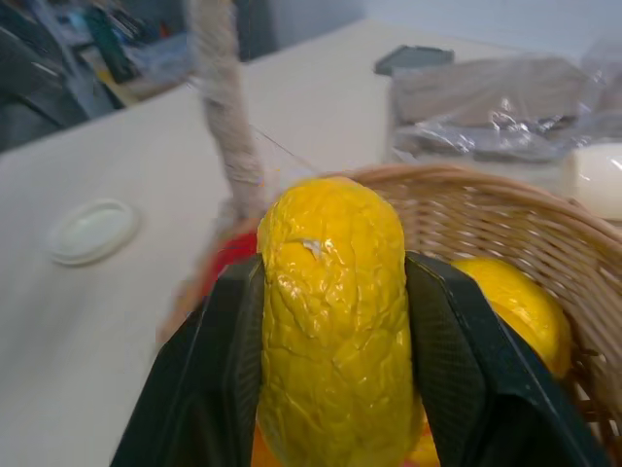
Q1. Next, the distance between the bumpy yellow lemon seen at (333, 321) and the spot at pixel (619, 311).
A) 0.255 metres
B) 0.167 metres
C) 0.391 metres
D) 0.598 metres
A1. B

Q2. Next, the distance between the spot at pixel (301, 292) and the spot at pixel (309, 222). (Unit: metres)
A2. 0.018 metres

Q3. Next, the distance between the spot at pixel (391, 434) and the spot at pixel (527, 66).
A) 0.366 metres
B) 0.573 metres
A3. B

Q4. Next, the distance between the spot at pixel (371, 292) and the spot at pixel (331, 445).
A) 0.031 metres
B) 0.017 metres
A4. A

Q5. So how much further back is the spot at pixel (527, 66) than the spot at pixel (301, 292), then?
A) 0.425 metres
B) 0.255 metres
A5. A

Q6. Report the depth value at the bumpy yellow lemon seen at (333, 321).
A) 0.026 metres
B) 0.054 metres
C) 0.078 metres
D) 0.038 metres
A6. C

